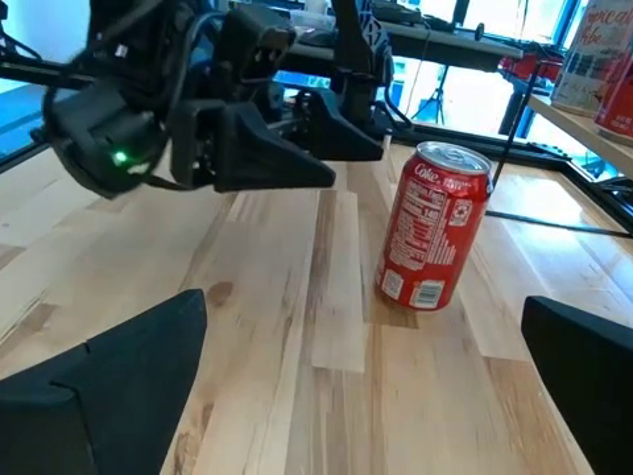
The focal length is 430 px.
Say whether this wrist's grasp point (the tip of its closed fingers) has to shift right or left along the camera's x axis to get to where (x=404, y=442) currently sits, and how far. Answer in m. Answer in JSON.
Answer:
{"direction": "right", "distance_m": 0.035}

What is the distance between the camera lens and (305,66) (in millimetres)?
992

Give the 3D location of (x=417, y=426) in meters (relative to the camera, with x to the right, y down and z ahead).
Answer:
(0.060, 0.113, 0.251)

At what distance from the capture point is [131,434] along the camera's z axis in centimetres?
7.5

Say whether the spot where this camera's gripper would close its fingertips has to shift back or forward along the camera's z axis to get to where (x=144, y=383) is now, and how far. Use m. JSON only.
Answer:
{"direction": "back", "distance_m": 0.031}

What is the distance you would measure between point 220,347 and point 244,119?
5.82 inches

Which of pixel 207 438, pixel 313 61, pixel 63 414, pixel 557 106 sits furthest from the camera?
pixel 313 61

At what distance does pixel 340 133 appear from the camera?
36.5cm

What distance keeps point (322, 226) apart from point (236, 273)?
121mm

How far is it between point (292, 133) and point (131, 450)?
0.31 m

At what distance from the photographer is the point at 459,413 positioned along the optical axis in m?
0.26

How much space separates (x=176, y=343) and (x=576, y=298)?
41.2 centimetres

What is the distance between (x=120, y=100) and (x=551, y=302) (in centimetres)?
28.5

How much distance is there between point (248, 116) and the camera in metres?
0.27

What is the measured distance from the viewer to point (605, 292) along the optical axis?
1.344ft

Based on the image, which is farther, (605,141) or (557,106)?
(557,106)

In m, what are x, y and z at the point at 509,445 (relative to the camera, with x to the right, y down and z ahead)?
(0.115, 0.123, 0.248)

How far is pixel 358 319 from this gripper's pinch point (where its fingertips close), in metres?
0.22

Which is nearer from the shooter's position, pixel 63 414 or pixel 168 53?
pixel 63 414

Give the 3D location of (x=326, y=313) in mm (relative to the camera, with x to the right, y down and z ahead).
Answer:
(8, 58, 327)

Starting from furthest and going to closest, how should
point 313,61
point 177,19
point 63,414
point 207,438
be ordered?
point 313,61 → point 177,19 → point 207,438 → point 63,414

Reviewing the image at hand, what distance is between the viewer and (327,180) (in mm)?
280

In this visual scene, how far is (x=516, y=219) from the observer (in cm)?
52.6

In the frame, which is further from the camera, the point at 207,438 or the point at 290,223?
the point at 290,223

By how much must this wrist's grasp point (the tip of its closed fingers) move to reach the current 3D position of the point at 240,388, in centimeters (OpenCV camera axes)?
(-6.0, 7.2, 14.9)

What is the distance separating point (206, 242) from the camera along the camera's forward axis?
15.20 inches

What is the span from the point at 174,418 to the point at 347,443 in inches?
6.68
